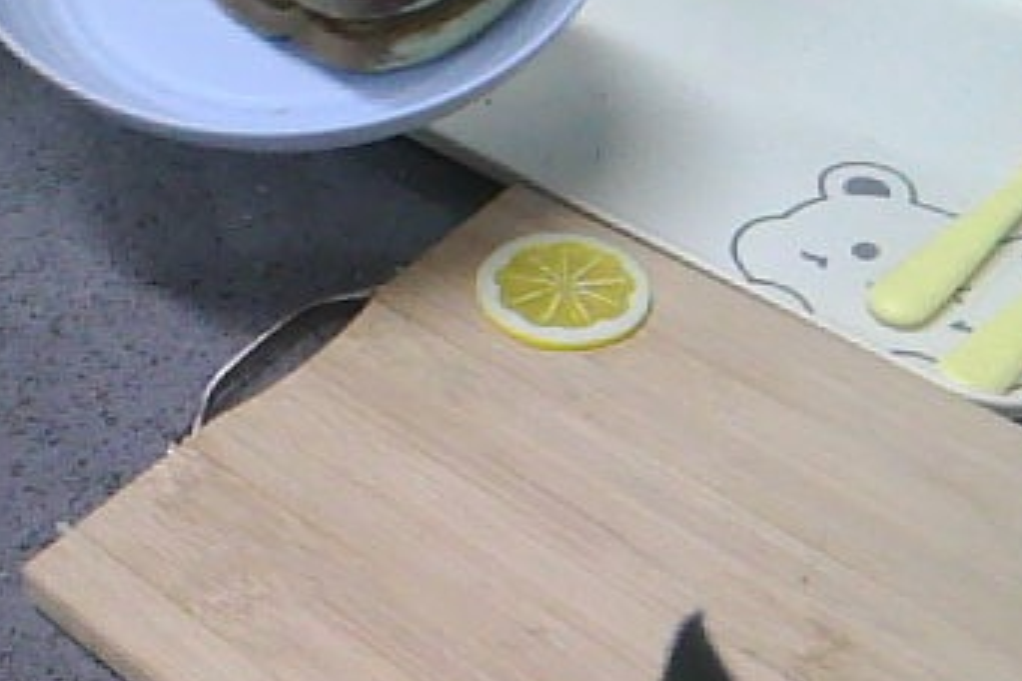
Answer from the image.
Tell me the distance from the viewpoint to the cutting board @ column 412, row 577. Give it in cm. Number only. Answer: 41.4
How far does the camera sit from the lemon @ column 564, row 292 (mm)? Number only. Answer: 493
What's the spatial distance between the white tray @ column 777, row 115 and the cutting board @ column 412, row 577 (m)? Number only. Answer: 0.289
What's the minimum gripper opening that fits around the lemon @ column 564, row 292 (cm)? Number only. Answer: 5.7
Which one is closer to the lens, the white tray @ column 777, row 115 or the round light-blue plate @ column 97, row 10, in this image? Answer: round light-blue plate
